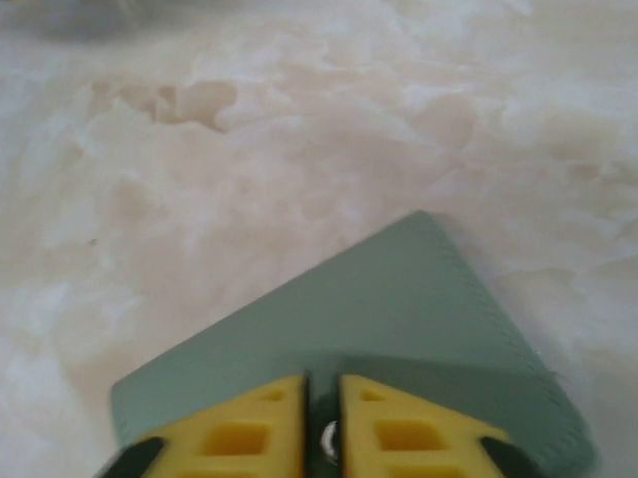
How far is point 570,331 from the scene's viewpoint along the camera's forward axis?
113 millimetres

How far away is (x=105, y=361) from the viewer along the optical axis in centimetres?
13.2

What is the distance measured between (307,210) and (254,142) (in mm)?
40

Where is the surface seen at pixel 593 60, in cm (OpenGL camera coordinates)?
(10.4, 6.8, -15.1)

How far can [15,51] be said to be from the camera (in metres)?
0.215

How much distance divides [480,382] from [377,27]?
5.99 inches

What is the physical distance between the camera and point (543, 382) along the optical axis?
101mm

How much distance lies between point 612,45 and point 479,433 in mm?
163

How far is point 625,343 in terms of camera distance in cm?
10.9

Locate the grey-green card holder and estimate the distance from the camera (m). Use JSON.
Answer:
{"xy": [403, 321], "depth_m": 0.100}

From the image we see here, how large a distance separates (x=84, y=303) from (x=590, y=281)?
6.55 inches

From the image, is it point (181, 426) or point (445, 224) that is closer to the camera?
point (181, 426)

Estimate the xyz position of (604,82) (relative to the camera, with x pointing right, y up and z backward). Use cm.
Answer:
(10.5, 5.8, -14.6)

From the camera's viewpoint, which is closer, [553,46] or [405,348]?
[405,348]

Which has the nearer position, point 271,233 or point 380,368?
point 380,368

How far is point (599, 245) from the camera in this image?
122 mm

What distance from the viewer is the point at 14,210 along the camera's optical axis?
0.166 m

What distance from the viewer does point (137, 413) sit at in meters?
0.117
